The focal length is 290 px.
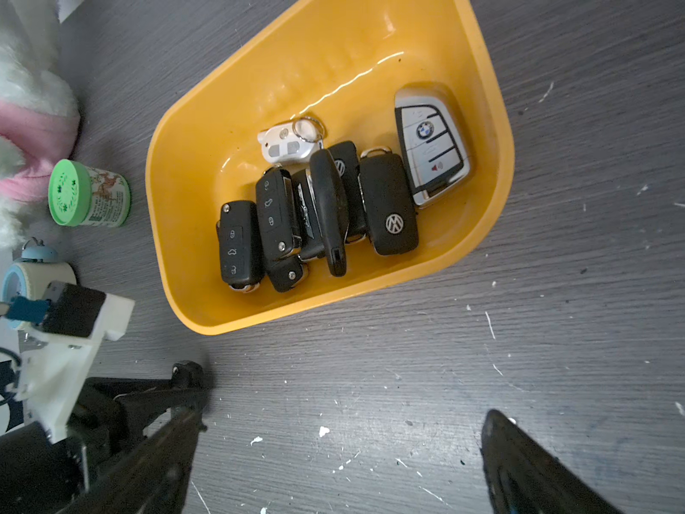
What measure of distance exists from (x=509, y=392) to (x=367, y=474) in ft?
0.41

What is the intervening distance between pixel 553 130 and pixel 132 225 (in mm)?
438

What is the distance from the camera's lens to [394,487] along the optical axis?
0.21 metres

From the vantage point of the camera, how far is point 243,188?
27.3 cm

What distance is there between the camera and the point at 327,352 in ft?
0.79

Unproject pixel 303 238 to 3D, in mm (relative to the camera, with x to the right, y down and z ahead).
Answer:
(-30, -13, 223)

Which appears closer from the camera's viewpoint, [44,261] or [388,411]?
[388,411]

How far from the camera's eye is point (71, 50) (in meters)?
0.43

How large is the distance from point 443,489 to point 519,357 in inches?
4.05

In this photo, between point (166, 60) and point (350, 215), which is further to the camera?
point (166, 60)

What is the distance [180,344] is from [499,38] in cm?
38.8

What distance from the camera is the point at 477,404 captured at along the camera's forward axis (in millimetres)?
188

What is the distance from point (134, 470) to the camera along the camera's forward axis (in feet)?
0.23

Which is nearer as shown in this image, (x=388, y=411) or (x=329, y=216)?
(x=329, y=216)

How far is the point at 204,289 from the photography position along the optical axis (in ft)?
0.79

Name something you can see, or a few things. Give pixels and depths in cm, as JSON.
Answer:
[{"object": "white plastic holder", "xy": [61, 369], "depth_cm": 19.3}, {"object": "blue plug", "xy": [25, 309], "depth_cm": 18.5}]

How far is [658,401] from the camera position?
14.8 cm

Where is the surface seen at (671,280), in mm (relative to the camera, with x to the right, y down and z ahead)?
(171, 11, 146)
